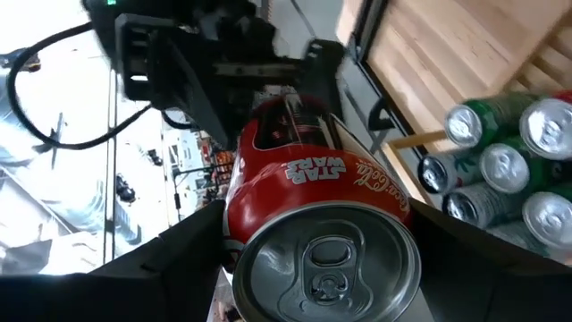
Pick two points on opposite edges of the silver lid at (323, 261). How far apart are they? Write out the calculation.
Real span ≈ 5.2 cm
Edges: (239, 261), (419, 261)
Apparent span = 419 - 239 = 180 px
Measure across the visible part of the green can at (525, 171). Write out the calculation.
Real span ≈ 5.0 cm
Edges: (525, 145), (525, 191)
Apparent span = 191 - 145 = 46 px
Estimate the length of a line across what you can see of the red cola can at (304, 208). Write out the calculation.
Real span ≈ 5.5 cm
Edges: (226, 208), (408, 208)
Apparent span = 408 - 226 = 182 px
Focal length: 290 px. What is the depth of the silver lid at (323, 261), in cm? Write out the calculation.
Distance = focal length · real span / apparent span = 290 · 5.2 / 180 = 8.4 cm
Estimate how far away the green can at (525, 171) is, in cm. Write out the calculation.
Distance = focal length · real span / apparent span = 290 · 5.0 / 46 = 31.5 cm
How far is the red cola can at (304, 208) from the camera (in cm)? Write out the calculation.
Distance = focal length · real span / apparent span = 290 · 5.5 / 182 = 8.8 cm
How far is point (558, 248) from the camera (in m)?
0.29
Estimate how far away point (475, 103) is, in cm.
35.2
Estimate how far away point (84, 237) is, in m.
3.00
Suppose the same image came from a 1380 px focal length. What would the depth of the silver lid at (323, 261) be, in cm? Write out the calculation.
Distance = focal length · real span / apparent span = 1380 · 5.2 / 180 = 39.9 cm
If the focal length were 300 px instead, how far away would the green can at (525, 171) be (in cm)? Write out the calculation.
Distance = focal length · real span / apparent span = 300 · 5.0 / 46 = 32.6 cm
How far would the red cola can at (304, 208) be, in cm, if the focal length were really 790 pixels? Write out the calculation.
Distance = focal length · real span / apparent span = 790 · 5.5 / 182 = 23.9 cm
